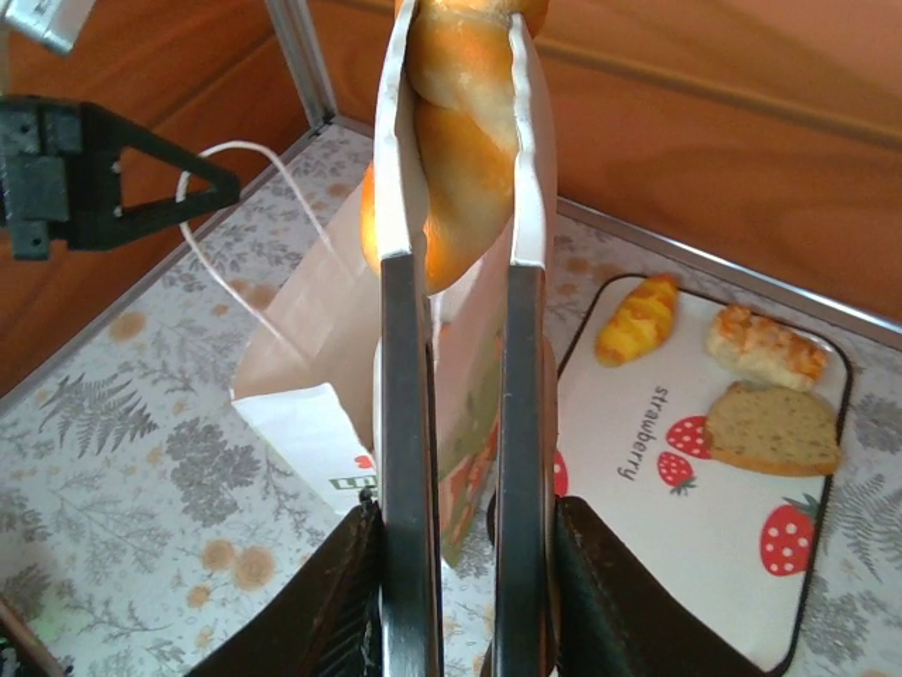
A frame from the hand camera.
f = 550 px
Set the gripper width for the small croissant: how wide is it?
A) 0.02 meters B) 0.04 meters C) 0.10 meters D) 0.06 meters
D
I'd like the real length of the small croissant, please.
A) 0.41 meters B) 0.12 meters C) 0.06 meters D) 0.22 meters
B
Quick one: is the bun under 0.12 meters wide?
A) No B) Yes
B
which of the twisted golden pastry and the toast slice does the camera see from farther away
A) the twisted golden pastry B) the toast slice
B
How far is the strawberry-print tray at (663,466) from the twisted golden pastry at (448,169)?
A) 0.66 meters B) 1.33 meters C) 0.94 meters D) 0.47 meters
D
